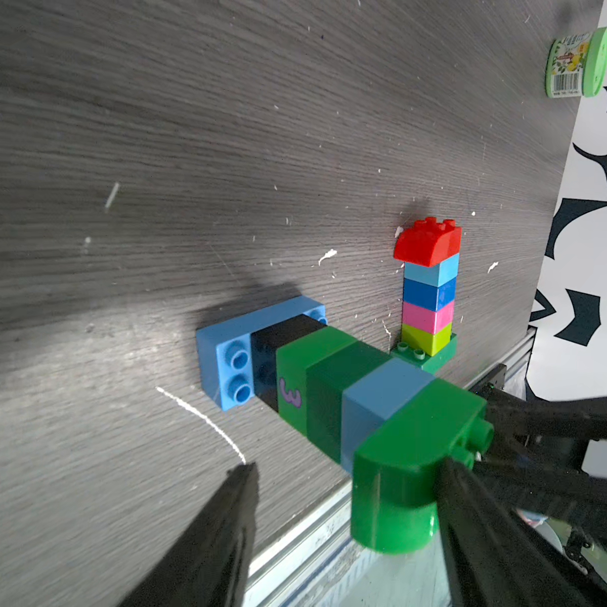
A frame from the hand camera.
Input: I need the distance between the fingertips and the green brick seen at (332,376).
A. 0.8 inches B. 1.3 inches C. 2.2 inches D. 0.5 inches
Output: B.
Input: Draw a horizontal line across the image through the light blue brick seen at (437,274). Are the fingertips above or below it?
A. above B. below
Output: B.
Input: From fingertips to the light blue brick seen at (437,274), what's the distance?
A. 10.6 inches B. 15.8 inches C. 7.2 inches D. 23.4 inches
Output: C.
